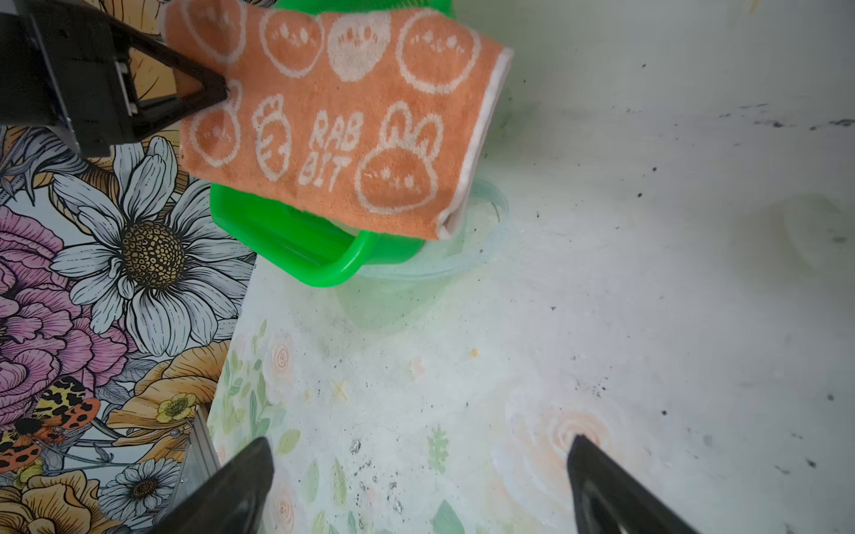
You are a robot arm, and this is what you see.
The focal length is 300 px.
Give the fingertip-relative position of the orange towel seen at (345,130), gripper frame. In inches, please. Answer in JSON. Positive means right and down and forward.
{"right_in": -1.9, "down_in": -3.2, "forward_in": 6.6}
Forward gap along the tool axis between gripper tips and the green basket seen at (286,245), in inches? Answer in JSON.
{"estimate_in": 8.4}
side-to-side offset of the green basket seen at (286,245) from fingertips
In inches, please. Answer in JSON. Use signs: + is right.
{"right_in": -5.0}
